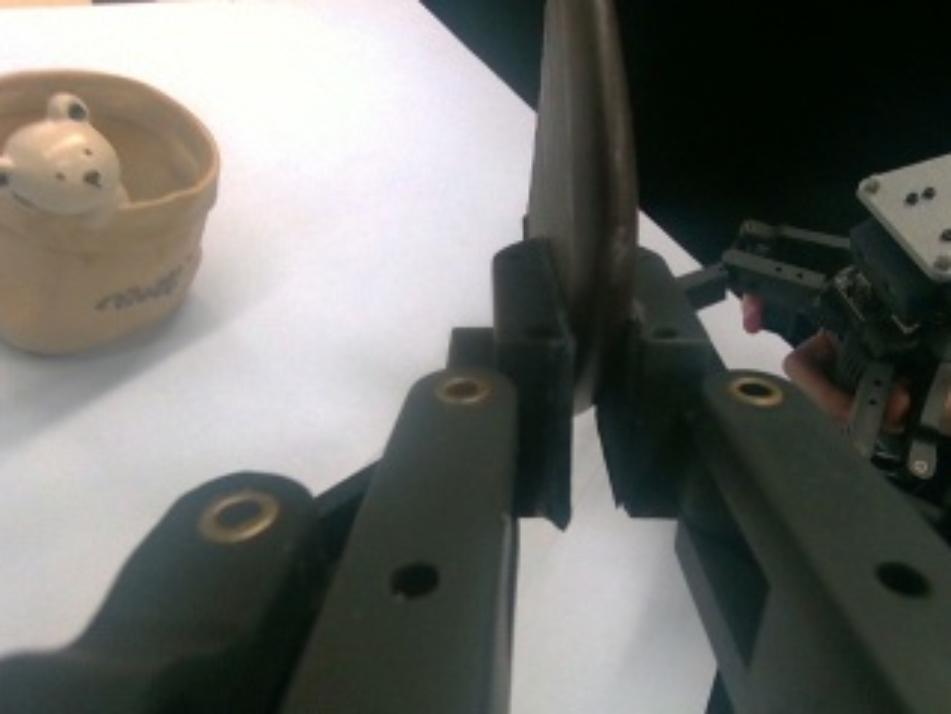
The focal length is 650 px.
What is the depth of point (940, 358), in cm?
26.9
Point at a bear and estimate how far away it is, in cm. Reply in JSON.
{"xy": [54, 171], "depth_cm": 18.1}
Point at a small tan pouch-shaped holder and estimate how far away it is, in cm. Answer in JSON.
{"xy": [63, 275], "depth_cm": 21.6}
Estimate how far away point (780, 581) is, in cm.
6.0
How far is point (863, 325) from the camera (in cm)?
28.5
